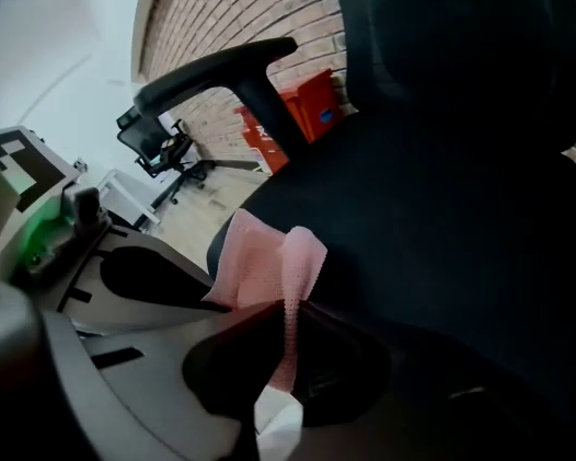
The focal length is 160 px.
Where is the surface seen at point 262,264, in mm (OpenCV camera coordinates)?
(-19, 25, 121)

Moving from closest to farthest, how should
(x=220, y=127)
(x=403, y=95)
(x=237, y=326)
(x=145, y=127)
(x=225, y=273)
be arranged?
(x=237, y=326)
(x=225, y=273)
(x=403, y=95)
(x=220, y=127)
(x=145, y=127)

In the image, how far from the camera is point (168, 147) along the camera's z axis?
133.0cm

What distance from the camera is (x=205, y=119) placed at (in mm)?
1149

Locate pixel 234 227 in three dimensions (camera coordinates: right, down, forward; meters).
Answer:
(-0.040, -0.002, 0.120)

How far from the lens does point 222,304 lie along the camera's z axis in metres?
0.119

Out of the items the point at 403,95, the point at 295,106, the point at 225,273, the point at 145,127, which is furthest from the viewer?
the point at 145,127

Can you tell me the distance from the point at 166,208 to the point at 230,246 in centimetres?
220.0

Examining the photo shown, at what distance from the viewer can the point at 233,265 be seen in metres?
0.119

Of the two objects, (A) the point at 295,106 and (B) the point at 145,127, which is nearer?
(A) the point at 295,106

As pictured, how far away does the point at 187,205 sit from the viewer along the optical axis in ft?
5.031

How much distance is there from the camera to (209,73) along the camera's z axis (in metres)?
0.127

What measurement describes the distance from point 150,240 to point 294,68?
2.341ft

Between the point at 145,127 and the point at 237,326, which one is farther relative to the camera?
the point at 145,127

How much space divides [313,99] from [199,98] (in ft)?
3.566

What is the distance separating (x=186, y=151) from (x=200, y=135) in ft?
0.754

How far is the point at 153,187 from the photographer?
5.975 feet

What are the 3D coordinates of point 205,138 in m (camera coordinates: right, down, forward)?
(-0.854, -0.931, 1.445)

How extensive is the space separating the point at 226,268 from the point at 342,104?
0.639 meters

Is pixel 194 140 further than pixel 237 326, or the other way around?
pixel 194 140

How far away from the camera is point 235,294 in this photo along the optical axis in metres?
0.125

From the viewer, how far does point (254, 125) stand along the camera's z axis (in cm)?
58.1
